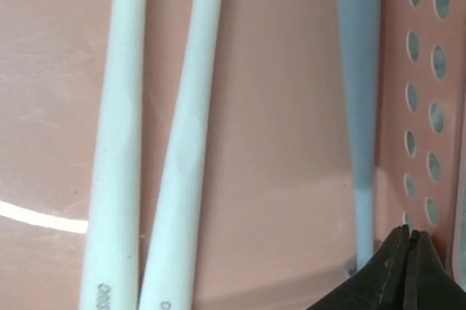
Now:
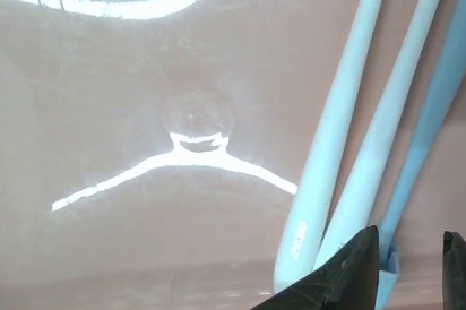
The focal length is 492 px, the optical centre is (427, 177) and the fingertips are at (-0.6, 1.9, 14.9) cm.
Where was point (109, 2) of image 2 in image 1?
out of view
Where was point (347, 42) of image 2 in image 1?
[109, 47]
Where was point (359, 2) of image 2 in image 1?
out of view
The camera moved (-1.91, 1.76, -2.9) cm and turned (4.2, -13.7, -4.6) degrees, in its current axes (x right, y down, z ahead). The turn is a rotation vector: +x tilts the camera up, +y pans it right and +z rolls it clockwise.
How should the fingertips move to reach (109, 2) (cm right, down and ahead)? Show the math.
In image 1: out of view, so can't triangulate
Depth by eye: about 15.7 cm
Right of the camera: about -10.3 cm
Down from the camera: about -5.6 cm
From the fingertips = (right, down, depth) - fingertips = (-10.3, -5.6, 15.7) - (-0.6, 1.9, 14.9) = (-9.7, -7.5, 0.8) cm
Would closing now pinch that exact spot? no
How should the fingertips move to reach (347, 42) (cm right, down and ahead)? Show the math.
In image 1: (109, 47)
Lens distortion: small
Corrected for the turn = (109, 47) rotated by (-4.2, 13.7, 4.6) degrees = (268, 79)
Parallax in x = 268 - 347 = -79 px
Pixels from centre = 268 - 427 = -159 px
Depth = (focal length * move right - pixels from centre * move ahead) / parallax = (492 * (-1.91) - (-159) * (-2.9)) / (-79) = (-939.72 - 461.1) / (-79) = -1400.82 / (-79) = 17.7 cm
Right of the camera = (x - centre x) * depth / focal length = (347 - 427) * 17.7 / 492 = -2.9 cm
Down from the camera = (y - centre y) * depth / focal length = (42 - 177) * 17.7 / 492 = -4.9 cm
From the fingertips = (right, down, depth) - fingertips = (-2.9, -4.9, 17.7) - (-0.6, 1.9, 14.9) = (-2.3, -6.8, 2.8) cm
Would closing now pinch that exact spot? no
